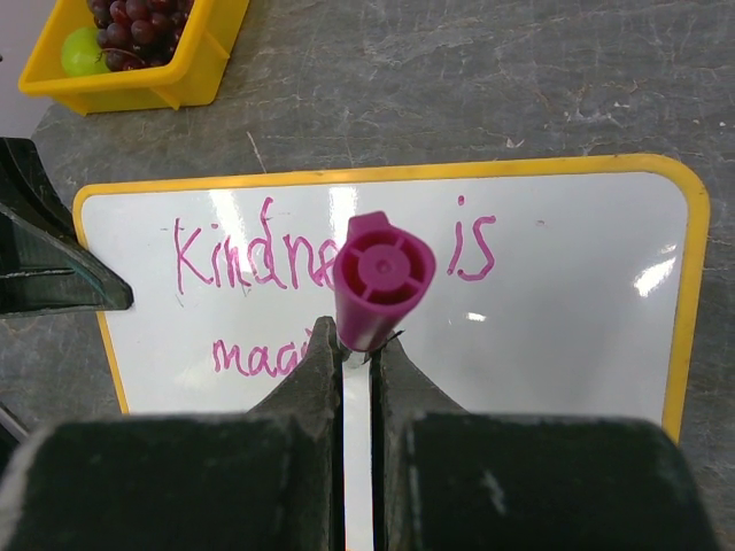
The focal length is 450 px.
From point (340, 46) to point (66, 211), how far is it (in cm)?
27.6

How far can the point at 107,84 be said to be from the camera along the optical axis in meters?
0.427

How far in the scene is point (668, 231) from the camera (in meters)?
0.145

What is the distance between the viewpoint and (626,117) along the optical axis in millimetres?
296

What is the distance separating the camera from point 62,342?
0.424 m

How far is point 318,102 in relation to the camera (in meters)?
0.400

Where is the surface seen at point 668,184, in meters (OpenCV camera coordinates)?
(0.097, -0.029, 0.142)

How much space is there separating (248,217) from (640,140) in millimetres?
253

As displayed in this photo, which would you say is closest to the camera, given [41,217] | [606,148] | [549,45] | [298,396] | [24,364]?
[298,396]

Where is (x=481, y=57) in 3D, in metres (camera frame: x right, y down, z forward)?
(0.092, -0.173, 0.352)

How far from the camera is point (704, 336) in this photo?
24.2cm

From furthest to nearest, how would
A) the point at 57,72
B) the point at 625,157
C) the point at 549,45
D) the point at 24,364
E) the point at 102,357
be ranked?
the point at 57,72
the point at 24,364
the point at 102,357
the point at 549,45
the point at 625,157

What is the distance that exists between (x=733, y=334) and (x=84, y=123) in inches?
25.36

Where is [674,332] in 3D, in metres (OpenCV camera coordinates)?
(0.107, 0.019, 0.154)

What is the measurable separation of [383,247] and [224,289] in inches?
7.14

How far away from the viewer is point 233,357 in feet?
0.782

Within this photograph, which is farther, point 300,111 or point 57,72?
point 57,72

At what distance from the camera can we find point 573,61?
322 millimetres

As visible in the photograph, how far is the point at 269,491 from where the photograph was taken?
33 millimetres

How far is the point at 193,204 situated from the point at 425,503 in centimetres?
21.2

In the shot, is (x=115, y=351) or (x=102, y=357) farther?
(x=102, y=357)

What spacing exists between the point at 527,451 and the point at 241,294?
20.1 centimetres

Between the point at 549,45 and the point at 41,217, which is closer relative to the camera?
the point at 41,217
